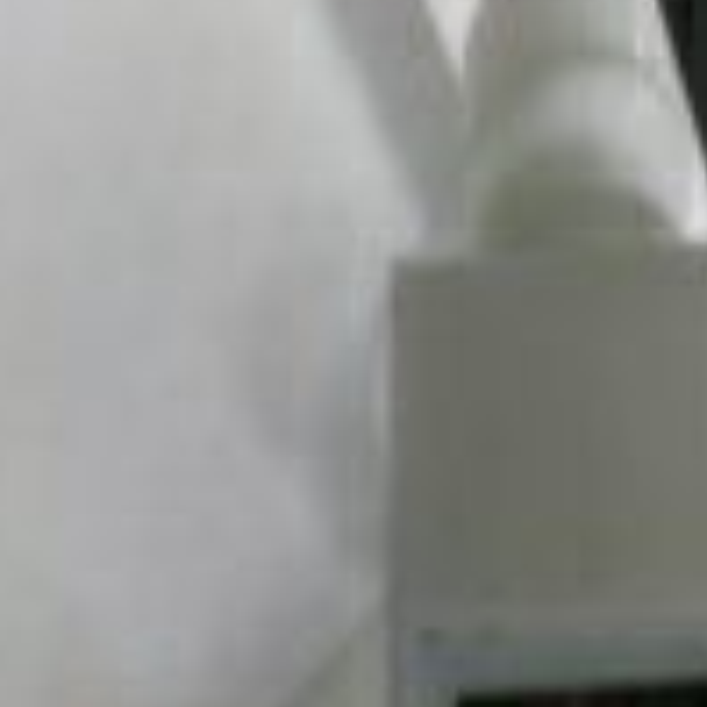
* **the point at (x=67, y=324) camera depth (centimeters):** 19.1
* **distance between the point at (x=67, y=324) and the point at (x=82, y=674) (centimeters):** 4.3
* **direct distance the point at (x=203, y=624)–the point at (x=260, y=646) (centimeters):** 1.1
* **the point at (x=667, y=24)–the point at (x=253, y=574) distance (centimeters):** 9.5
* **the point at (x=346, y=124) vs the point at (x=260, y=646) nearer:** point at (x=346, y=124)
